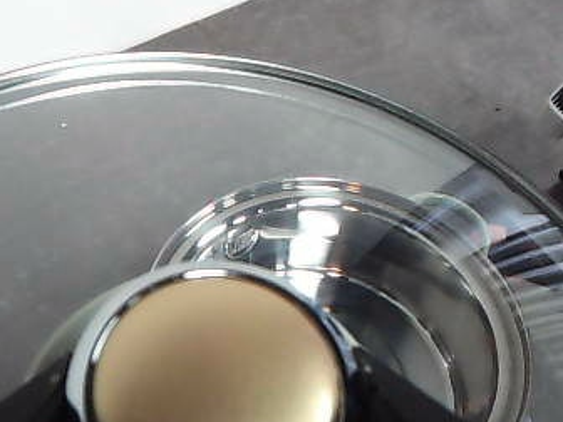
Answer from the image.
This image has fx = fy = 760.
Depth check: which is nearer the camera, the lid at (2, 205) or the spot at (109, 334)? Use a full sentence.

Between the lid at (2, 205) and the spot at (109, 334), the one closer to the camera is the spot at (109, 334).

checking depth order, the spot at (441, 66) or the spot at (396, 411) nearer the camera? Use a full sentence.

Out of the spot at (441, 66) and the spot at (396, 411), closest to the camera is the spot at (396, 411).

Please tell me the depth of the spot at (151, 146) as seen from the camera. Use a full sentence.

Judging by eye, the spot at (151, 146) is 734 mm from the camera.

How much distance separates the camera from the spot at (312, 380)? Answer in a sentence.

The camera's distance to the spot at (312, 380) comes out to 106 mm.

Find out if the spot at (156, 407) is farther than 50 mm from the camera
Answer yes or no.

yes

